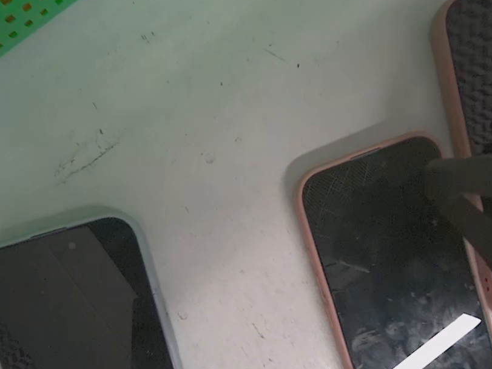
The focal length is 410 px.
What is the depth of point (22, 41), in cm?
18.3
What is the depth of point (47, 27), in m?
0.184
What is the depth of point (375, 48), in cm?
19.8
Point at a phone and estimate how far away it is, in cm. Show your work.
Position in the image: (392, 258)
Edges: (333, 330), (475, 286)
Apparent size = √((475 - 333)² + (330 - 286)²) = 149 px
Real size ≈ 7.3 cm
Depth = focal length × real size / apparent size = 410 × 7.3 / 149 = 20.1 cm
